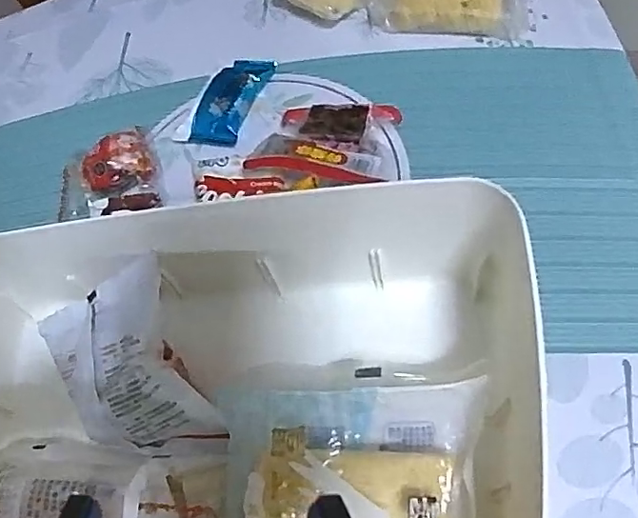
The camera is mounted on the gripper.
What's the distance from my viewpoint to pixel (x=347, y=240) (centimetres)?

29.0

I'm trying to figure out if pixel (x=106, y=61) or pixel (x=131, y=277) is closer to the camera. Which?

pixel (x=131, y=277)

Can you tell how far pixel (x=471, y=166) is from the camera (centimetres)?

35.5

